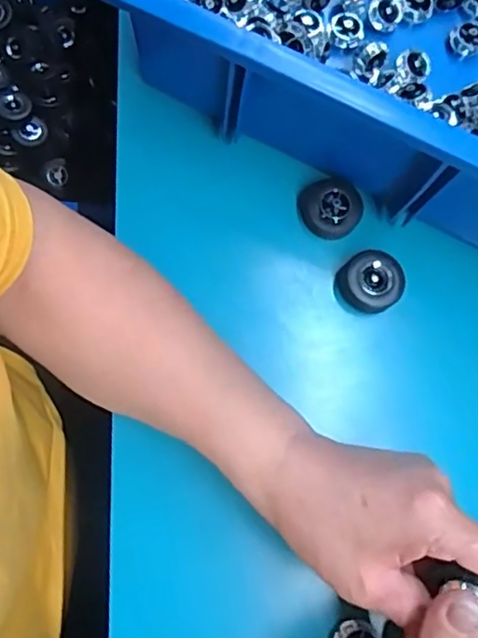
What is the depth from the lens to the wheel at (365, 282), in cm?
38.6
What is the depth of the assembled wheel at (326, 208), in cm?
40.2
